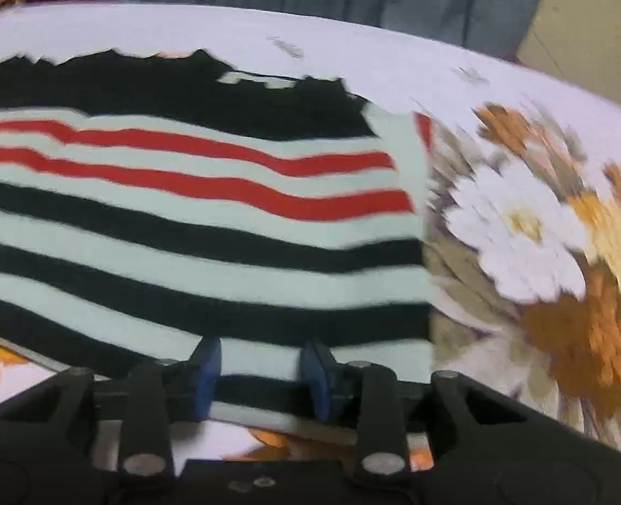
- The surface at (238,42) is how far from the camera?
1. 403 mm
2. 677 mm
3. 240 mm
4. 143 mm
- 1. 403 mm
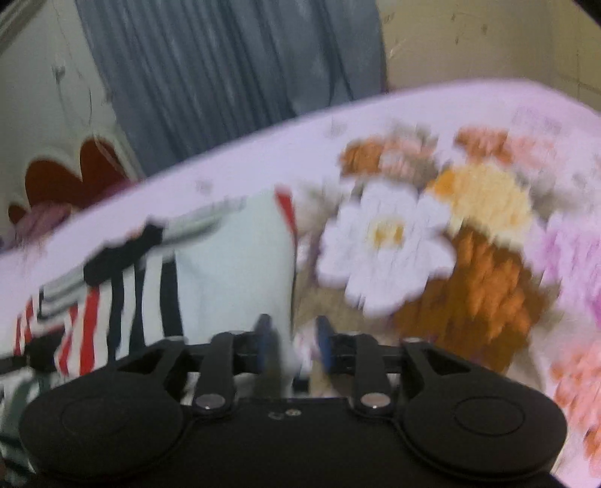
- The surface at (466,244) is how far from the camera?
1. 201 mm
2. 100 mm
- 1. 201 mm
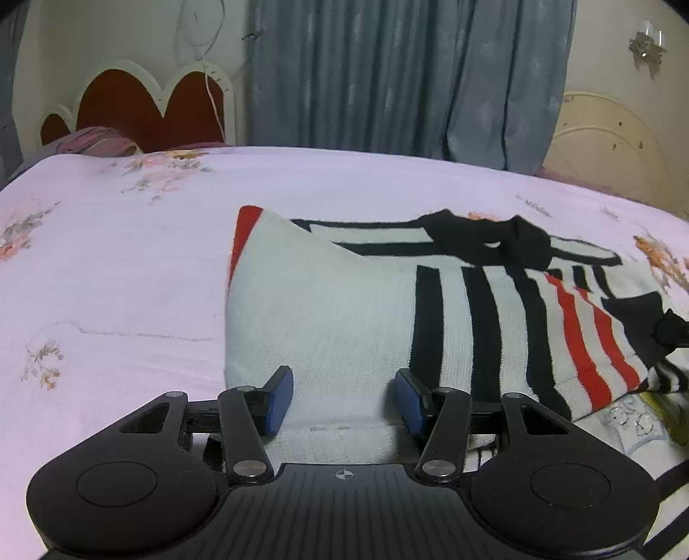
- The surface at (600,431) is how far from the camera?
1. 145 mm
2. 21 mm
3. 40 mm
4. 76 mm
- 1. 145 mm
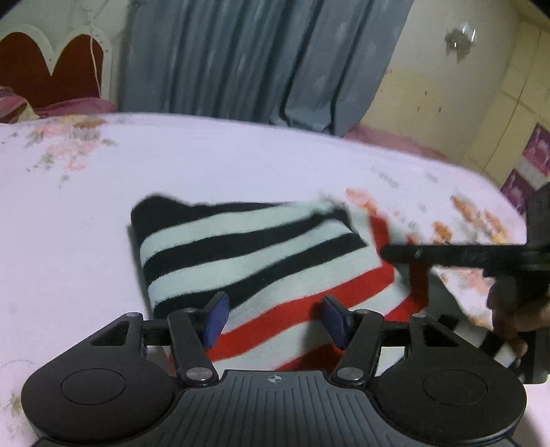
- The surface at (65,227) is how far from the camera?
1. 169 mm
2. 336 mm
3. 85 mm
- 1. 169 mm
